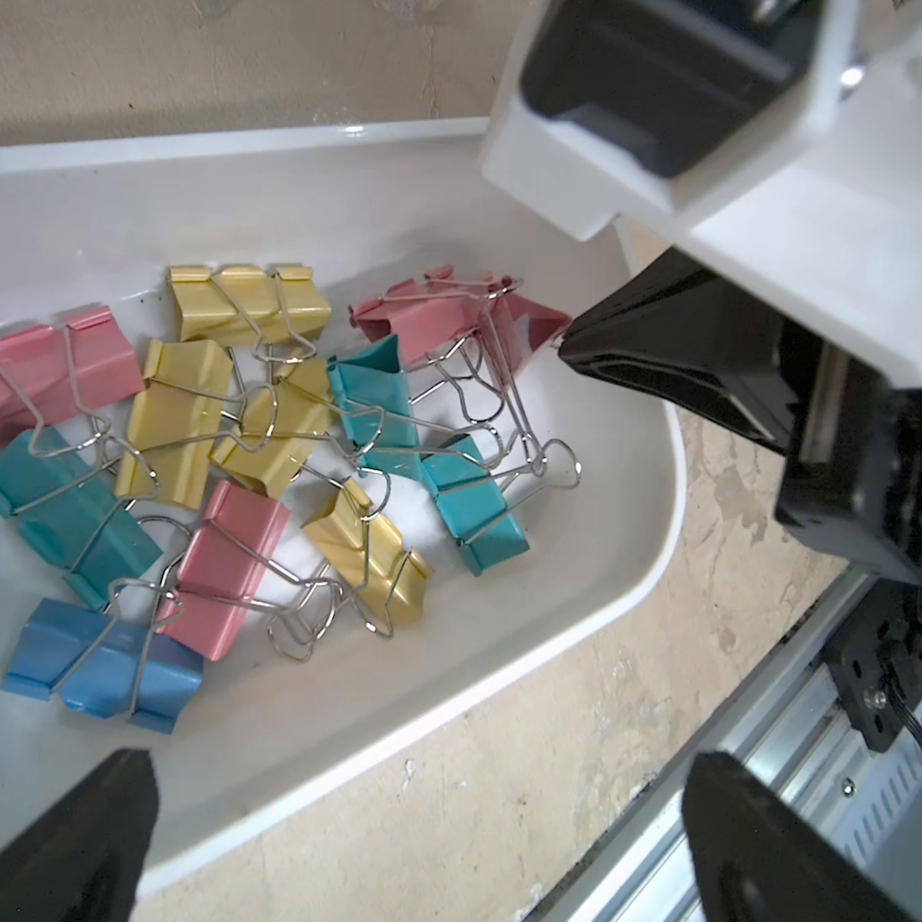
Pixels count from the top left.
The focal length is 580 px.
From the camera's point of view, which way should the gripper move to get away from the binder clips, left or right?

right

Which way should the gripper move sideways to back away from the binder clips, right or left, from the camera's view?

right

